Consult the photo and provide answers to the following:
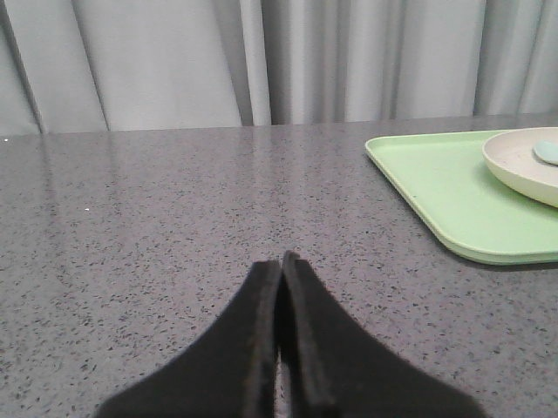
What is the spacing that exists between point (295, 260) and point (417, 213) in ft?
0.834

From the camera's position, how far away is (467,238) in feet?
1.008

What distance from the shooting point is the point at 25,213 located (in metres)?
0.377

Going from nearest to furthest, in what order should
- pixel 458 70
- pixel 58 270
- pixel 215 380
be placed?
pixel 215 380 → pixel 58 270 → pixel 458 70

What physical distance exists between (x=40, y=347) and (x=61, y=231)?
139 mm

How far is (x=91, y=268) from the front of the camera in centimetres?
29.1

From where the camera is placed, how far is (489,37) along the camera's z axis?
0.625 metres

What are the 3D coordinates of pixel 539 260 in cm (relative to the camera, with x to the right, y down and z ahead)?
(16.1, 4.4, 26.8)

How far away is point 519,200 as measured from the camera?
0.360 metres

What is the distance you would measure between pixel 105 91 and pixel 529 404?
0.604m

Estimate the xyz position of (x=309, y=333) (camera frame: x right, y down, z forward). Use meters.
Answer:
(0.005, 0.027, 0.079)

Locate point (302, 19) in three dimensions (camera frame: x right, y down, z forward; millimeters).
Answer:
(32, -231, 583)

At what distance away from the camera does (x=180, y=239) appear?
1.066ft

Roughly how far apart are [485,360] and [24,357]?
227mm

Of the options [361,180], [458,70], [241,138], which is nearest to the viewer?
[361,180]

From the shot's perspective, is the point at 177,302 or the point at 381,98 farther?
the point at 381,98

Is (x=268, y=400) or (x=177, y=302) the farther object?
(x=177, y=302)

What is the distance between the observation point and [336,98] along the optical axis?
2.130ft

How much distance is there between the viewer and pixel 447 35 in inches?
23.82

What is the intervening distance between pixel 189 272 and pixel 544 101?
0.624m

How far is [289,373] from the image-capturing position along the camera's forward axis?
91mm

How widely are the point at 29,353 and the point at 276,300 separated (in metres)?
0.183

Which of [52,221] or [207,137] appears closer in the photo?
[52,221]
